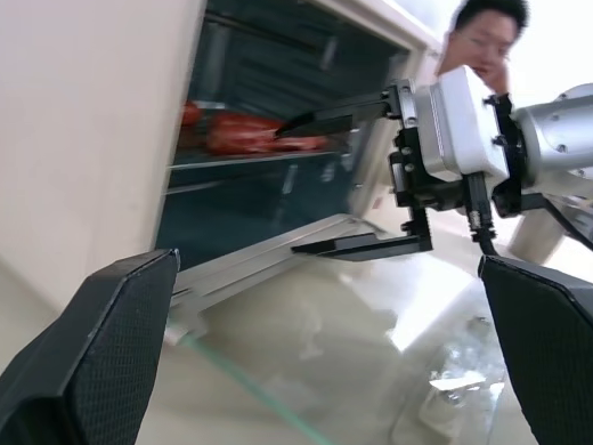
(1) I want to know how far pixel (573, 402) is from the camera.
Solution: In this image, the depth of pixel (573, 402) is roughly 7 cm.
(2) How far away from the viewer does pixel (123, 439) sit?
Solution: Pixel (123, 439) appears at a camera distance of 7 cm.
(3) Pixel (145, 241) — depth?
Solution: The distance between the lens and pixel (145, 241) is 19 cm.
